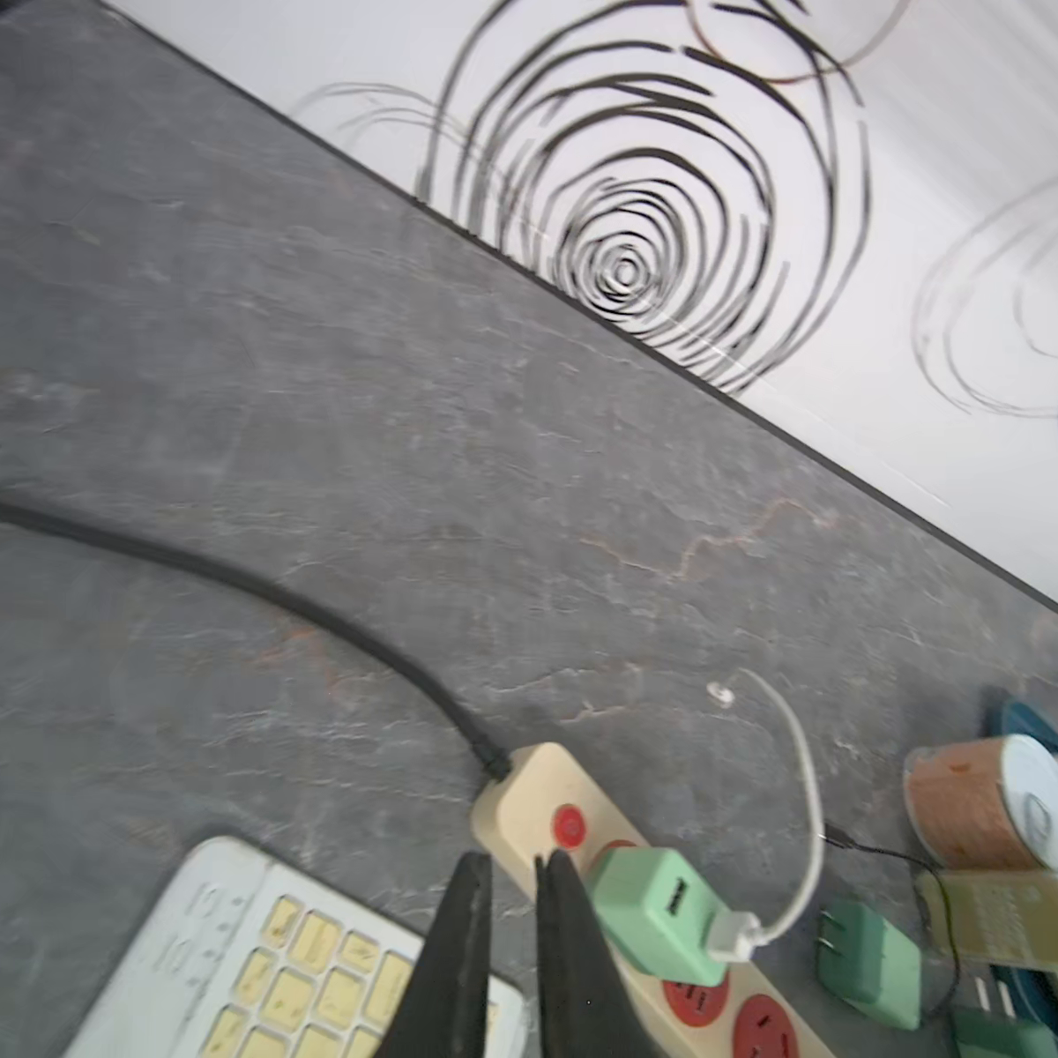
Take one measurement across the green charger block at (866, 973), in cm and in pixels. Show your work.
Physical span ≈ 4.7 cm
Opposite edges: (846, 1002), (898, 929)
Apparent span = √((898 - 846)² + (1002 - 929)²) = 90 px
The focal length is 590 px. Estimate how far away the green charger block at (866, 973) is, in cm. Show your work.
Distance = focal length · physical span / apparent span = 590 · 4.7 / 90 = 30.8 cm
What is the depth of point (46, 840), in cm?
20.0
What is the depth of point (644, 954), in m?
0.22
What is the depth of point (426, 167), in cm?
42.2
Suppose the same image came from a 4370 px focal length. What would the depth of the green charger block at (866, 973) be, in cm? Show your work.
Distance = focal length · physical span / apparent span = 4370 · 4.7 / 90 = 228.2 cm
